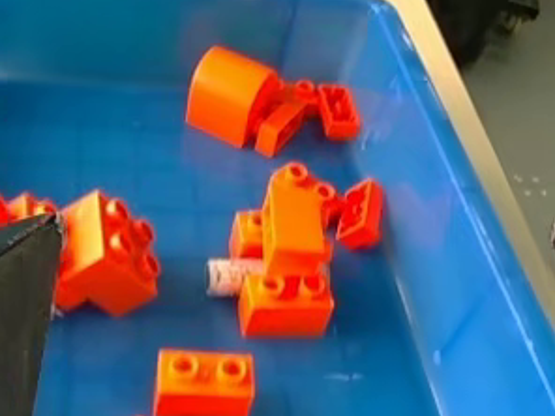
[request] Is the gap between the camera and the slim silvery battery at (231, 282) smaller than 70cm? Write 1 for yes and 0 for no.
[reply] 1
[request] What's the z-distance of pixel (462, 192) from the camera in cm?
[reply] About 26.1cm
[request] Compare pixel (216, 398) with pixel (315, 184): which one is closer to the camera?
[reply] Pixel (216, 398)
